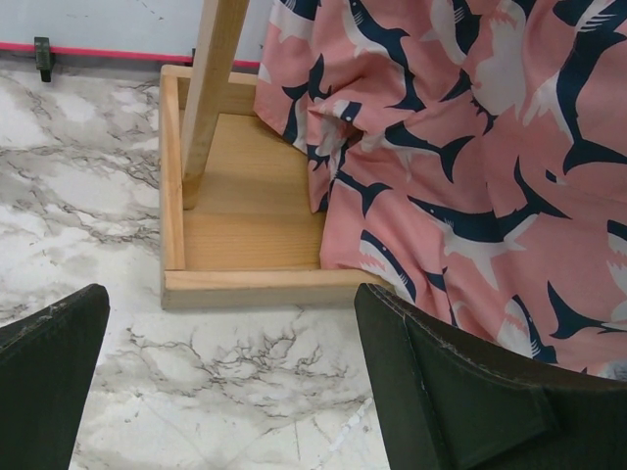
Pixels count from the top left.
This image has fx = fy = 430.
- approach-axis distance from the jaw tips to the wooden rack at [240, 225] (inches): 8
